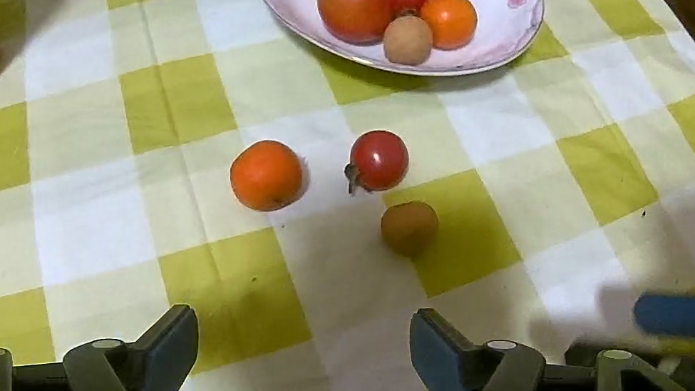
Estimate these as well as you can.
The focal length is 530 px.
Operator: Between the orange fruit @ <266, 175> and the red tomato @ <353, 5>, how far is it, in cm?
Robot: 10.9
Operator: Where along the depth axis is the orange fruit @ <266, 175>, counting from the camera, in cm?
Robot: 23.3
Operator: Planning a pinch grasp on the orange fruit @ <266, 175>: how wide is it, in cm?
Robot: 3.3
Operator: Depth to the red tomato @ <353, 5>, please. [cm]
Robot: 27.1
